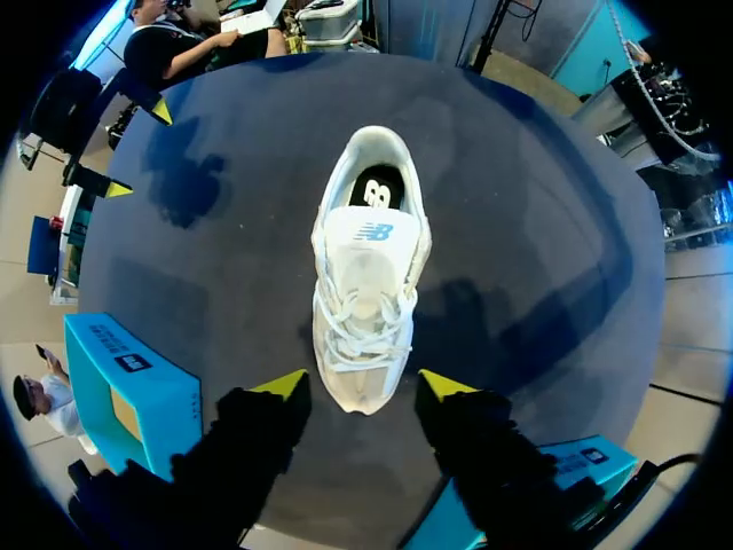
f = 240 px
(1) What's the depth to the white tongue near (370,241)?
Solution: Around 180 mm.
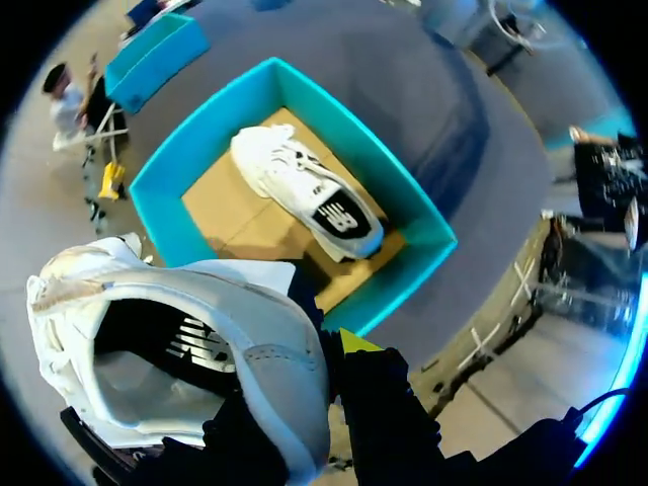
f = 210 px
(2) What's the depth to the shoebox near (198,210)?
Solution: Around 355 mm.
